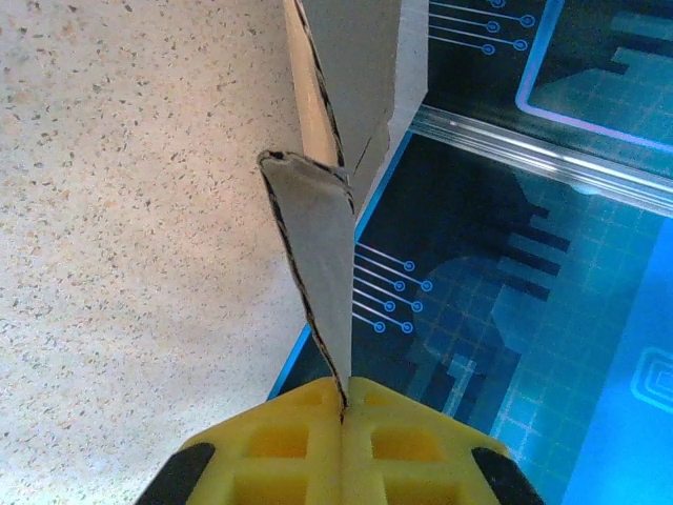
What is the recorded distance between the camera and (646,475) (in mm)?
527

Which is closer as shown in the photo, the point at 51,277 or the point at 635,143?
the point at 51,277

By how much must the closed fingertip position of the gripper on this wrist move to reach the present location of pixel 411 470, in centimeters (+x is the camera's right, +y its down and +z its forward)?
(0.9, -0.3, -3.5)

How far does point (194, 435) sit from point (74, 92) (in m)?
0.35

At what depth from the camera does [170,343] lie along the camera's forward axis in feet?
1.05

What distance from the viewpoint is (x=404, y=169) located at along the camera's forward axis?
2.383 feet

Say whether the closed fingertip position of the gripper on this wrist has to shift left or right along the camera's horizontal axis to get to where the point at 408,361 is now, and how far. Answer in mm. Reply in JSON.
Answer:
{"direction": "right", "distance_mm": 110}

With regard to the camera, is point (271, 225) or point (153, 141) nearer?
point (153, 141)

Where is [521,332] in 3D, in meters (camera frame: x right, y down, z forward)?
(0.276, 0.121, 0.609)

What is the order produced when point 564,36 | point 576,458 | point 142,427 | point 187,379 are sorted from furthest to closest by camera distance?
1. point 576,458
2. point 564,36
3. point 187,379
4. point 142,427

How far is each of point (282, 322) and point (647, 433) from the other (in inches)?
19.92

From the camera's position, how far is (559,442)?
55.8 cm

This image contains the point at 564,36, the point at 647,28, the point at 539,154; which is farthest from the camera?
the point at 539,154

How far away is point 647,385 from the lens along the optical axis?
1.820ft

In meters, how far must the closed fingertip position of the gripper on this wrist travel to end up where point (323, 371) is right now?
0.58

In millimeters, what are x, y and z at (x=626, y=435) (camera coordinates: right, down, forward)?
(389, 246, 544)

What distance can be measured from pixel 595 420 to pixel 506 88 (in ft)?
1.58

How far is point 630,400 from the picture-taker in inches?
21.82

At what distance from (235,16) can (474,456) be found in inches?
10.37

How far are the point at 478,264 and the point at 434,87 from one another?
29.6cm

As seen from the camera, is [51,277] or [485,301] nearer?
[51,277]

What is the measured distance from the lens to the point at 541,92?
0.57 metres

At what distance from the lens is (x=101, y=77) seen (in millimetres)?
186

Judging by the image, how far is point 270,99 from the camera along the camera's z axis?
0.31 m

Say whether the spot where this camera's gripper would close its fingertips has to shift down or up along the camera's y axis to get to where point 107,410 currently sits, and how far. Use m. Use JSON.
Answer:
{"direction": "down", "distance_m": 0.077}

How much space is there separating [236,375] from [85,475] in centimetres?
17.9

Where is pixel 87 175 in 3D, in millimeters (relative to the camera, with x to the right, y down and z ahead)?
(-123, -38, 200)
